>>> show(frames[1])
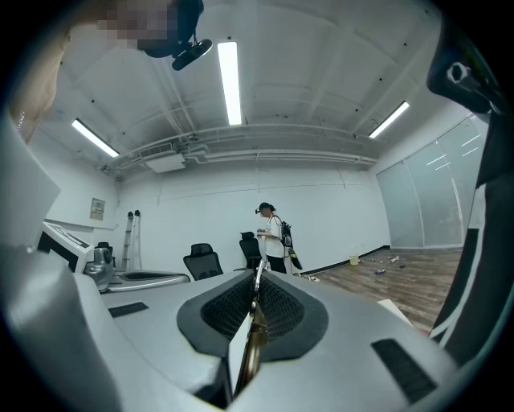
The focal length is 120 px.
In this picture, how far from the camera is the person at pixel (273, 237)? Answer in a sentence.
The camera is 1.84 m from the person at pixel (273, 237).
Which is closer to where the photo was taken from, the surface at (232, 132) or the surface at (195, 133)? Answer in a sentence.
The surface at (195, 133) sits closer.
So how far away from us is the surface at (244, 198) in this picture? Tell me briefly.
Close to 2.64 m.
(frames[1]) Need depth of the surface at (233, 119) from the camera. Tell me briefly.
Depth: 1.53 m.
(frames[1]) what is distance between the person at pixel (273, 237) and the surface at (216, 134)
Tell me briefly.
Around 2.36 m.
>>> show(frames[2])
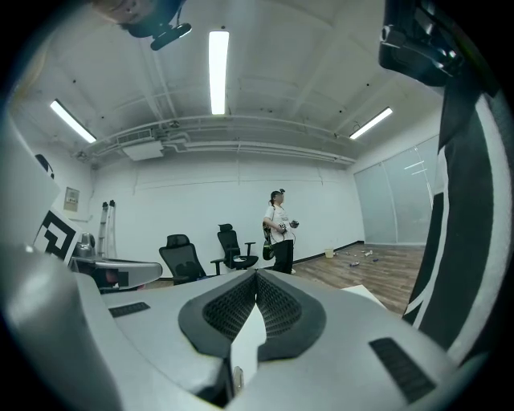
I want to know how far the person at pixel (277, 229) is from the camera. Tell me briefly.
Looks like 1.81 m.
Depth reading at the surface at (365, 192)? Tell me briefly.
Maybe 3.02 m.
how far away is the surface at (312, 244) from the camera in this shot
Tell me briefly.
Roughly 2.87 m.
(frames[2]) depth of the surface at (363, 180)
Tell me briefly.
Depth: 3.03 m.
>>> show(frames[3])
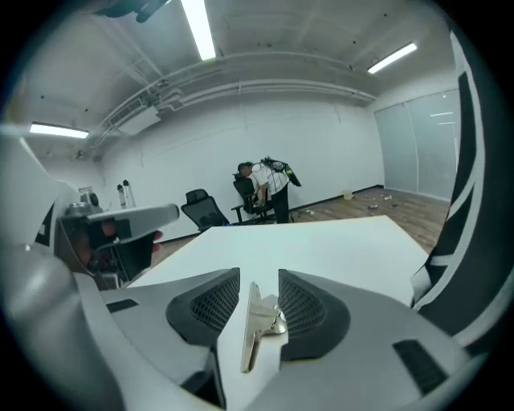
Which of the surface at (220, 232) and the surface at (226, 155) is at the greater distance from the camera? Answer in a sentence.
The farther one is the surface at (226, 155).
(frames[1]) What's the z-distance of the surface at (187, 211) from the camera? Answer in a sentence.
It's roughly 2.49 m from the lens.
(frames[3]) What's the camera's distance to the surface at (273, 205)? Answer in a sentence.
It's 2.01 m away.
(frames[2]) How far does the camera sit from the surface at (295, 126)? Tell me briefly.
2.70 m, roughly.
